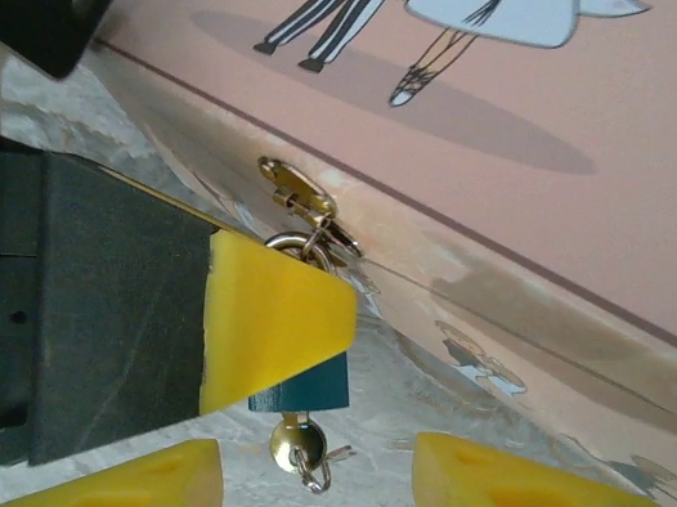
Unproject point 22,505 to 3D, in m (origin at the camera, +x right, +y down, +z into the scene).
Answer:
(-0.043, 0.034, 0.065)

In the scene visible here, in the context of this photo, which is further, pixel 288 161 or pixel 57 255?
pixel 288 161

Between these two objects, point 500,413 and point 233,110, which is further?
point 500,413

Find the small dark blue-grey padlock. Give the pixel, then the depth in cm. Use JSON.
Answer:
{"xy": [318, 384], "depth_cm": 11.5}

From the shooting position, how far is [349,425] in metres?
0.220

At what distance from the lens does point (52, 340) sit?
0.088 m

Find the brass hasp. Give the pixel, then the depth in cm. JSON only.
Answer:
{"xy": [297, 193], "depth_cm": 11.7}

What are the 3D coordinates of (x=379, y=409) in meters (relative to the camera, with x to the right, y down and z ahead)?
(0.018, 0.068, 0.218)

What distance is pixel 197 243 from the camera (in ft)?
0.303

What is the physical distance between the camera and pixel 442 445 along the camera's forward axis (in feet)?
0.277

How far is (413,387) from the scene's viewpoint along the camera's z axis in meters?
0.216

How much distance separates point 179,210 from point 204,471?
1.81 inches

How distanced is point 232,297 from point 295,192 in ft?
0.113

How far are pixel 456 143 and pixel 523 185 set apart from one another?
1.5 cm

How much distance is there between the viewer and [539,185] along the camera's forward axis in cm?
8.6

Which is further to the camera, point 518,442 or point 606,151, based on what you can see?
point 518,442

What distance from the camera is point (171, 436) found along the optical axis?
0.794 ft

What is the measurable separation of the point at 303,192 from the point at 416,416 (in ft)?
0.444

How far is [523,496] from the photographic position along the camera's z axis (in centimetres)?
7.2

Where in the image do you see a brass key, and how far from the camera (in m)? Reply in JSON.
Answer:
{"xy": [297, 442], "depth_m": 0.120}
